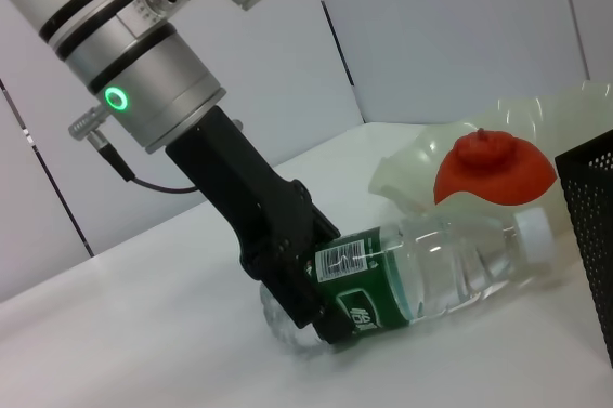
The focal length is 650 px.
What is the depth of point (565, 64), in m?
0.594
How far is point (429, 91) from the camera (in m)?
0.784
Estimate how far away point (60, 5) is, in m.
0.319
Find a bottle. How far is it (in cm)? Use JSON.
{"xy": [401, 274], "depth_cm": 36.5}
